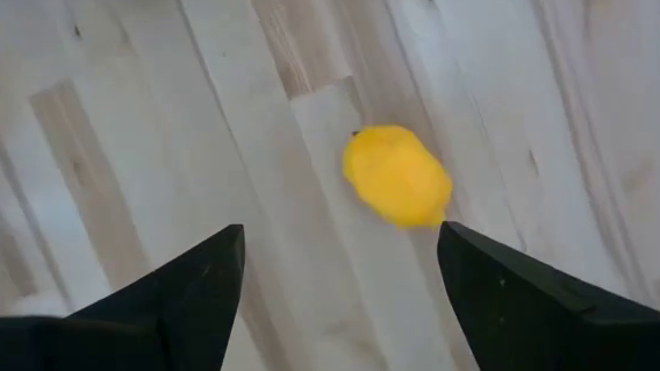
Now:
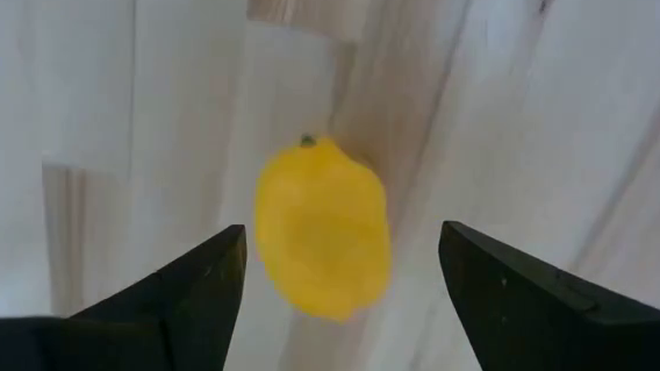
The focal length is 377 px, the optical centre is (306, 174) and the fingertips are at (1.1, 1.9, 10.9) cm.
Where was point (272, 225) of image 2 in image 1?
[362, 180]
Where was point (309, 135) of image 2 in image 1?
[354, 131]
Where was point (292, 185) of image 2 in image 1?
[360, 155]
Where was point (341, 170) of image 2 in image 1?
[386, 134]
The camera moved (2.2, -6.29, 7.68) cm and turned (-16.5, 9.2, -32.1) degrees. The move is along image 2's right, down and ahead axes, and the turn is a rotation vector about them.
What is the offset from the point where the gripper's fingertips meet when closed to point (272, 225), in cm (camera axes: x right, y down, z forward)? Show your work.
Same point in image 1: (362, 180)
Lens distortion: small
Without the rotation = (362, 180) rotated by (16.5, -9.2, 32.1) degrees = (323, 88)
Disparity in y = 88 - 225 = -137 px
Pixels from centre = 88 - 174 = -86 px
Depth = (focal length * move down - pixels from centre * move ahead) / disparity = (377 * (-6.29) - (-86) * 7.68) / (-137) = (-2371.33 - (-660.48)) / (-137) = -1710.85 / (-137) = 12.5 cm
Right of the camera = (x - centre x) * depth / focal length = (272 - 306) * 12.5 / 377 = -1.1 cm
Down from the camera = (y - centre y) * depth / focal length = (225 - 174) * 12.5 / 377 = 1.7 cm
Offset = (right, down, depth) - fingertips = (-1.1, 1.7, 12.5) - (1.1, 1.9, 10.9) = (-2.2, -0.2, 1.6) cm
Would the fingertips close on that exact spot? no
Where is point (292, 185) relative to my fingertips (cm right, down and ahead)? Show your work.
Same point in image 1: (360, 155)
Lens distortion: small
Without the rotation = (360, 155) rotated by (16.5, -9.2, 32.1) degrees = (335, 65)
Disparity in y = 65 - 185 = -120 px
Pixels from centre = 65 - 174 = -109 px
Depth = (focal length * move down - pixels from centre * move ahead) / disparity = (377 * (-6.29) - (-109) * 7.68) / (-120) = (-2371.33 - (-837.12)) / (-120) = -1534.21 / (-120) = 12.8 cm
Right of the camera = (x - centre x) * depth / focal length = (292 - 306) * 12.8 / 377 = -0.5 cm
Down from the camera = (y - centre y) * depth / focal length = (185 - 174) * 12.8 / 377 = 0.4 cm
Offset = (right, down, depth) - fingertips = (-0.5, 0.4, 12.8) - (1.1, 1.9, 10.9) = (-1.6, -1.5, 1.9) cm
Would the fingertips close on that exact spot? no
